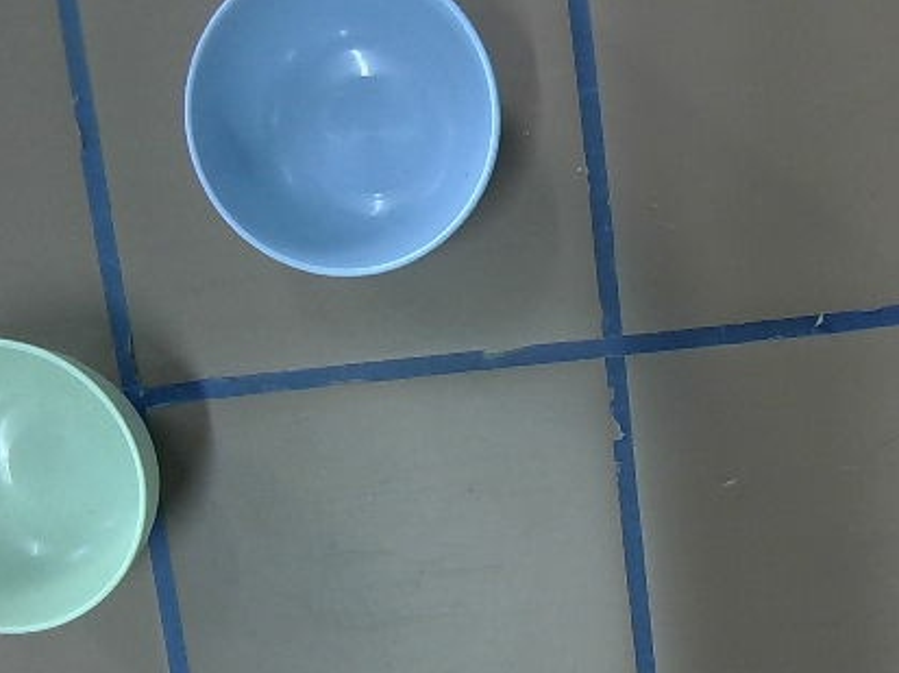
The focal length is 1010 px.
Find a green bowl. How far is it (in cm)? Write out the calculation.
Pixel: (25, 462)
Edge pixels: (25, 345), (25, 630)
Span in pixels = 630 - 345 = 285 px
Physical span: about 13.2 cm
Depth = focal length * physical span / span in pixels = 1010 * 13.2 / 285 = 46.8 cm
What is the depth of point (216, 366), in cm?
50.3
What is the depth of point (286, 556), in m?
0.516
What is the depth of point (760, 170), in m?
0.486
